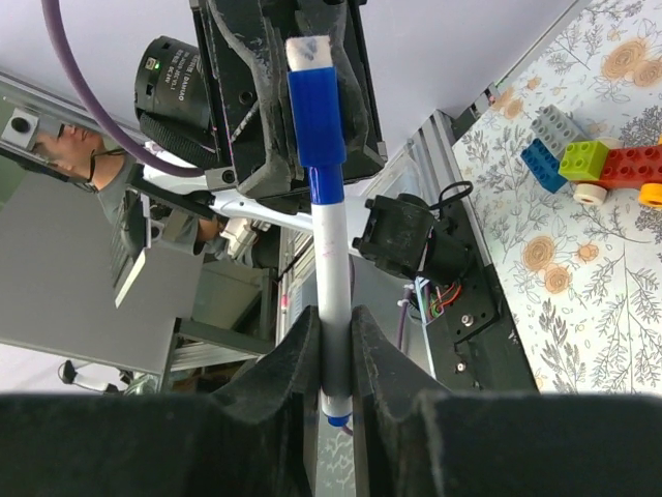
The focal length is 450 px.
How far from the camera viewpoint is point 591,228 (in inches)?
16.86

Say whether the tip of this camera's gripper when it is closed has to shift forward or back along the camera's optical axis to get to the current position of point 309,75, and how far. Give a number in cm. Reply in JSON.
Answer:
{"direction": "back", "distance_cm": 4.6}

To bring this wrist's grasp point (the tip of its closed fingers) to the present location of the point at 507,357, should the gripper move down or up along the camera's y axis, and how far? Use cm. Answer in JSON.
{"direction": "down", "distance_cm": 9.4}

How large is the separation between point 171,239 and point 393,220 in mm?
576

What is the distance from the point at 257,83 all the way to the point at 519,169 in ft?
1.591

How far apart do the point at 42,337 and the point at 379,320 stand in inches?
73.25

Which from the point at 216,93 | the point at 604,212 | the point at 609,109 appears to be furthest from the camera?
the point at 609,109

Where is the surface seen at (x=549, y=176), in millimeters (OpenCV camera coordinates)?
(233, -76, 470)

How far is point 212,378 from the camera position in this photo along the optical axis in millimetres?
3023

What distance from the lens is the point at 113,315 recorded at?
215.3 centimetres

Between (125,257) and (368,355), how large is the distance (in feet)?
2.718

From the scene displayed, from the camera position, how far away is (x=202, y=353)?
250.9 cm

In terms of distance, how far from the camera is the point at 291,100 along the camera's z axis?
107 mm

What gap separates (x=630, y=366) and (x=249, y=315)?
3.150 metres

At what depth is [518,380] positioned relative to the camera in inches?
17.36

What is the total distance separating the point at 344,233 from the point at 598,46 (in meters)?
0.528

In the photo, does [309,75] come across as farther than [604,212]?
No

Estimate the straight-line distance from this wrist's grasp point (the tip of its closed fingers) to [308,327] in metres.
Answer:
0.038

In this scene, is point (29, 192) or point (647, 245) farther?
point (29, 192)

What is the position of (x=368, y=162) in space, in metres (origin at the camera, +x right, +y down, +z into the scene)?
(0.015, -0.035, 0.181)

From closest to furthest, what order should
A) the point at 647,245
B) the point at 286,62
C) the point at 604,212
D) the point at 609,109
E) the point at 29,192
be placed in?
the point at 286,62, the point at 647,245, the point at 604,212, the point at 609,109, the point at 29,192

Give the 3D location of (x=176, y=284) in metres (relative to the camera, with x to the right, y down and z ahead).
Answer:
(-0.824, 0.191, 2.395)

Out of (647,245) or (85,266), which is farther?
(85,266)

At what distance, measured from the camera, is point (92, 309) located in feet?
6.910

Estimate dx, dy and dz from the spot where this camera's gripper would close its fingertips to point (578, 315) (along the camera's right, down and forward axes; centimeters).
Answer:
(22.9, 4.2, 26.1)

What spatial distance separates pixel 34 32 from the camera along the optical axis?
0.621 metres

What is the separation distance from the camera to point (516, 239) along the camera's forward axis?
0.505 meters
